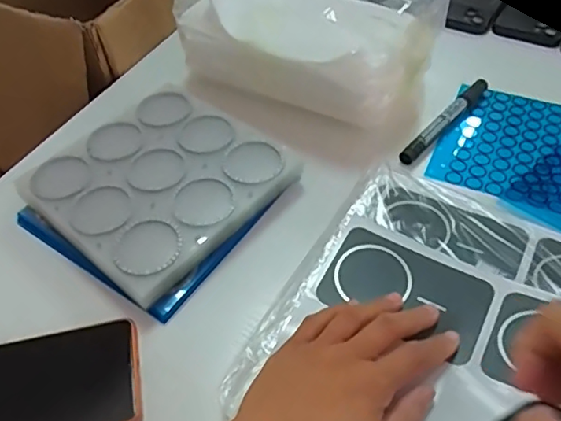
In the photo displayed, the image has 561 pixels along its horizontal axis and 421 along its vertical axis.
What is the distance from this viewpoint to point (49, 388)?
37.5 cm

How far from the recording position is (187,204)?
1.397ft

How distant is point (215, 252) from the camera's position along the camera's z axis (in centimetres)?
41.6

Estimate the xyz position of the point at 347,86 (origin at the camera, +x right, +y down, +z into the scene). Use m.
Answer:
(0.056, -0.105, 0.458)

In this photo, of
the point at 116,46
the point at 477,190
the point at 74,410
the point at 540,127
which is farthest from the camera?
the point at 116,46

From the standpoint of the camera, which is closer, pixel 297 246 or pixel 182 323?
pixel 182 323

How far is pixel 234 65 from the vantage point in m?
0.497

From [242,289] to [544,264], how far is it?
22.2 centimetres

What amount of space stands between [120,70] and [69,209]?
0.766ft

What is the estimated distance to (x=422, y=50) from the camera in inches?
19.48

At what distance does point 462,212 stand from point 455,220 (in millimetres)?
11

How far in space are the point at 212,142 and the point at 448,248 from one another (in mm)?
213

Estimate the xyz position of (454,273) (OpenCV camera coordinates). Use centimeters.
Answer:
(12.5, 4.5, 39.8)

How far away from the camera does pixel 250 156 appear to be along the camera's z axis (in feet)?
1.500

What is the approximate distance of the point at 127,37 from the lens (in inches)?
23.37

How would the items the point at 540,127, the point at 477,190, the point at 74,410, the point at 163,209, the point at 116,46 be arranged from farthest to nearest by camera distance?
the point at 116,46
the point at 540,127
the point at 477,190
the point at 163,209
the point at 74,410

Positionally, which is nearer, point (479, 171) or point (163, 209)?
point (163, 209)

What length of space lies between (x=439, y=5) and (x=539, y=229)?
0.214 metres

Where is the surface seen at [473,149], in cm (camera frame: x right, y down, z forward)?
(17.4, -5.6, 49.7)

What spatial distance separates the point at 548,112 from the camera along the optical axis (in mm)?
526

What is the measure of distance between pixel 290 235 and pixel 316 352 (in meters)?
0.143

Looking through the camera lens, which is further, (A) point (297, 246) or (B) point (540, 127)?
(B) point (540, 127)

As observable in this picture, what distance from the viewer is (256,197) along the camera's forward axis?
43.0 cm
